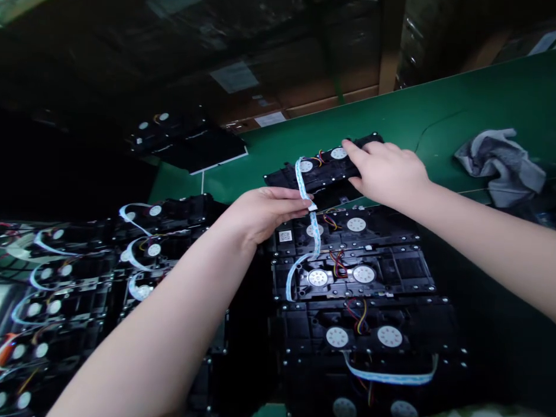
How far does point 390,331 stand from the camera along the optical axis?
17.2 cm

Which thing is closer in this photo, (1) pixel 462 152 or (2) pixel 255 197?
(2) pixel 255 197

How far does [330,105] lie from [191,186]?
0.540m

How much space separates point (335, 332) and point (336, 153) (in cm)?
29.0

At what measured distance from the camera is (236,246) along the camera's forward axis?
203 millimetres

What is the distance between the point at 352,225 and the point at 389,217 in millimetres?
59

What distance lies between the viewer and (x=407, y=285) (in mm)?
198

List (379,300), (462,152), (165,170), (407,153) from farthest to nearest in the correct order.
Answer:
(165,170) → (462,152) → (379,300) → (407,153)

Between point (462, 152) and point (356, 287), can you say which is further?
point (462, 152)

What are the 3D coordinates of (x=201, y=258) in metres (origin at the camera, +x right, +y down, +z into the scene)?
(-0.065, 0.059, 0.188)

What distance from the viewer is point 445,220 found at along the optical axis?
15.6 centimetres

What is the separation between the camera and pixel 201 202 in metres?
0.377

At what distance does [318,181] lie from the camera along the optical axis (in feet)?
0.927

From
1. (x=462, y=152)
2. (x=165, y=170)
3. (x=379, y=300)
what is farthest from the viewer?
(x=165, y=170)

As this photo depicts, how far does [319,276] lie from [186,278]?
0.445 feet

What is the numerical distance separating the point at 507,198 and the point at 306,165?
0.383 m

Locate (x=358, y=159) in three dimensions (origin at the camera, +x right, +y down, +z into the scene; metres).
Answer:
(0.096, -0.079, 0.211)

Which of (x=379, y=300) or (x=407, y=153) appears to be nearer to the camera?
(x=407, y=153)

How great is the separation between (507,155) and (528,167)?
0.043m

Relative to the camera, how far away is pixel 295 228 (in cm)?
28.5

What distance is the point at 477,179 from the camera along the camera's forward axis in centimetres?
29.6

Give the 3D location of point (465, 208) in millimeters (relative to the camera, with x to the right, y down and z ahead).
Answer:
(180, 0, 145)

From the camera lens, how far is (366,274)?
198 mm
